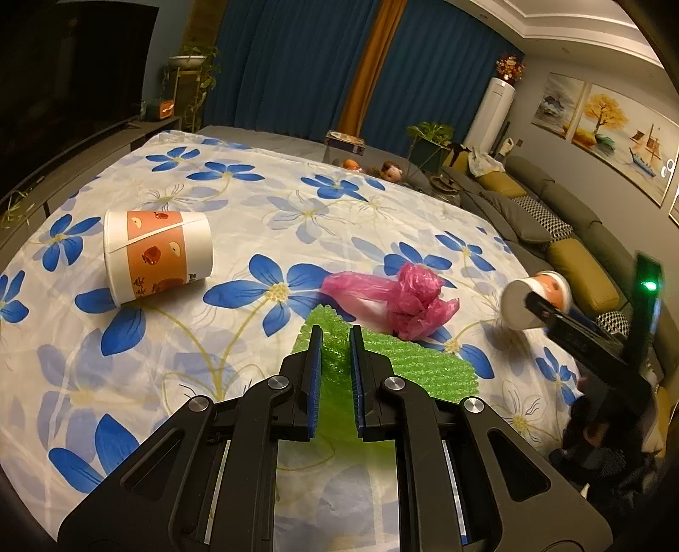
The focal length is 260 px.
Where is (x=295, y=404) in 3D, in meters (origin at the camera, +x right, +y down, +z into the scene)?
(-0.012, 0.039, 0.068)

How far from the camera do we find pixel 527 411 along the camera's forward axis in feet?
0.563

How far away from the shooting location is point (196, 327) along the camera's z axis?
0.520 ft

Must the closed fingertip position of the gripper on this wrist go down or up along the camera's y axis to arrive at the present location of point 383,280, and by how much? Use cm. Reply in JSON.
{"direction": "up", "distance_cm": 2.6}

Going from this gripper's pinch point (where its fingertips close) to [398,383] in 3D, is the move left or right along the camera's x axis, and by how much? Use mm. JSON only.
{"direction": "right", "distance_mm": 19}

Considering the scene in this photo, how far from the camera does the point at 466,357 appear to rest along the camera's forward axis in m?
0.208

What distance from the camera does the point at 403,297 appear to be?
18.2 cm

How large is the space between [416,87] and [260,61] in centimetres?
179.5

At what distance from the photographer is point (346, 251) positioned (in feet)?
0.896

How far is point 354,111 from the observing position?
254.6cm

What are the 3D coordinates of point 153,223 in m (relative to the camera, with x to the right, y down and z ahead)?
(-0.119, -0.030, 0.136)

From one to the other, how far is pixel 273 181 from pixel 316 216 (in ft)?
0.332

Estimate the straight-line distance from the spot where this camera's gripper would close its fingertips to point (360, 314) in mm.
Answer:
83

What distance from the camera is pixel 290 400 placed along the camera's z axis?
70 millimetres

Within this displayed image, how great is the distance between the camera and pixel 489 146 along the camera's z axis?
2438 mm

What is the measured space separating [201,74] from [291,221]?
2.009m

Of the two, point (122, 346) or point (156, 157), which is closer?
point (122, 346)

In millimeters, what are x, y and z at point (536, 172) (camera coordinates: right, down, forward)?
(1917, -932, 1781)

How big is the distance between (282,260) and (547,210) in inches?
87.83

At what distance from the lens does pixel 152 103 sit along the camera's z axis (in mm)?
1150

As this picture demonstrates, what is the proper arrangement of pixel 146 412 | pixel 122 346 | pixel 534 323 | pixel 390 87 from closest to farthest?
pixel 146 412 → pixel 122 346 → pixel 534 323 → pixel 390 87

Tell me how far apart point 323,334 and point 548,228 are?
1.997m

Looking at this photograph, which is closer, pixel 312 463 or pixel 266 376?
pixel 312 463

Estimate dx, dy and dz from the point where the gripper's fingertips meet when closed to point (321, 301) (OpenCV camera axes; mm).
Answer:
(-12, -9, 80)

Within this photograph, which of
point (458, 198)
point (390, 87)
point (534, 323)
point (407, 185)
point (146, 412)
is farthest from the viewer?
point (390, 87)

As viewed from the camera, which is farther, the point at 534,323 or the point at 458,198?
the point at 458,198

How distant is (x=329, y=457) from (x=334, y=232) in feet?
0.751
